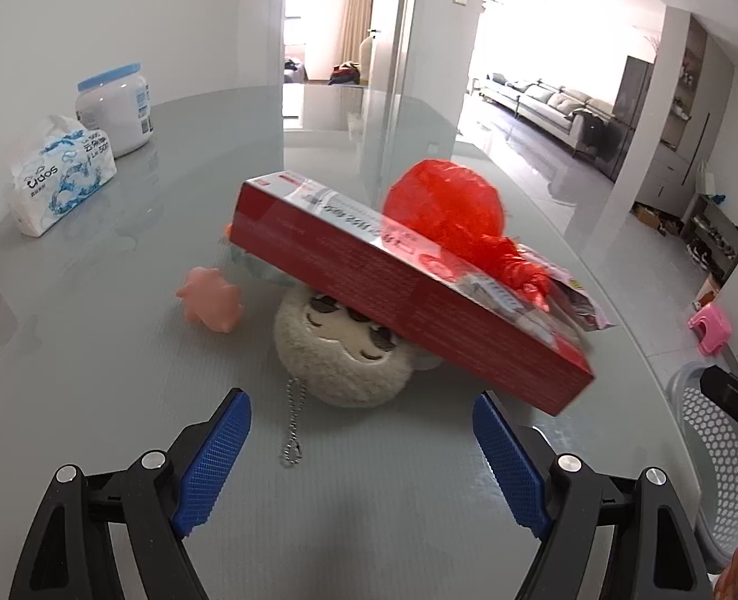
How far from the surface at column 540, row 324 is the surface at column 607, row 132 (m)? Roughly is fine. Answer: 4.75 m
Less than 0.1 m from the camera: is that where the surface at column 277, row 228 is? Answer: No
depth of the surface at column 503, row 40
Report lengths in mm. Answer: 4617 mm
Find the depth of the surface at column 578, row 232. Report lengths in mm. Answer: 2016 mm
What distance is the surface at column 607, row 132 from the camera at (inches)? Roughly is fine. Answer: 123 in
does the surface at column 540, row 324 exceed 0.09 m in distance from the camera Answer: Yes
